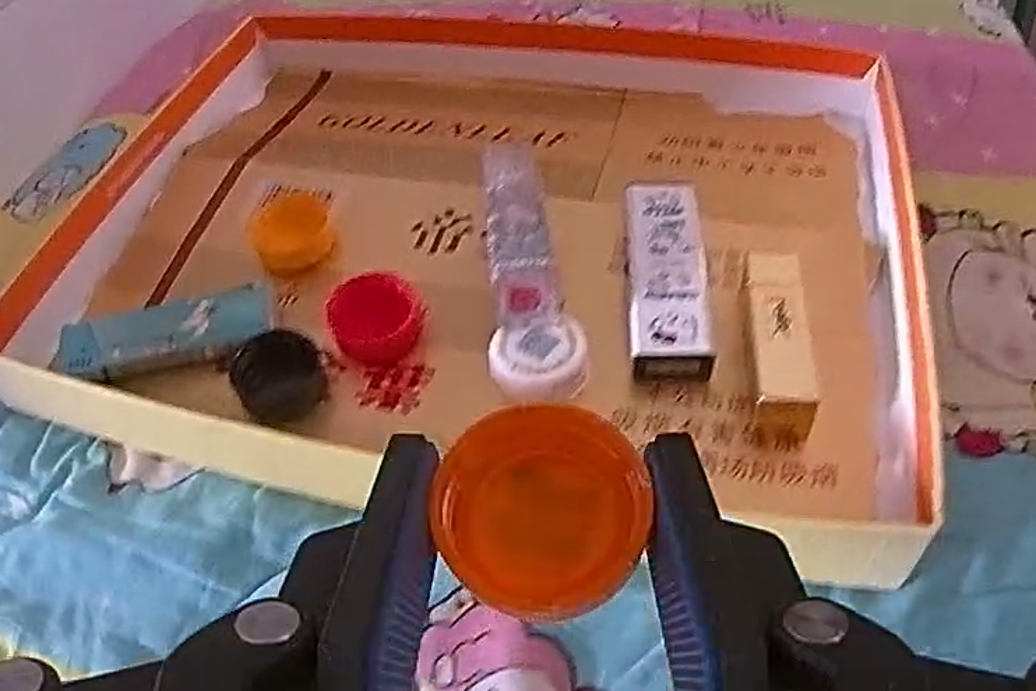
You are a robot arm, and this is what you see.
Prompt: To move the small orange cap at pixel (293, 229) toward the middle of the image, do I slide it right or left?
Response: right

Prompt: Would the teal tube be in the half of this photo touching the neighbouring image if the neighbour went on the left?
Response: yes

Prompt: If the arm swaps the places of the white cap at pixel (538, 355) and the small orange cap at pixel (293, 229), which way does the white cap at pixel (538, 355) travel in the image, left or right?
Response: left

Prompt: Would 'it's to the right of the teal tube' be a correct hint for locating the red cap at pixel (374, 317) in this photo?
Response: yes

Prompt: If the white cap at pixel (538, 355) were turned to face the black cap at pixel (277, 376), would it be facing to the right or left in the photo?
Response: left

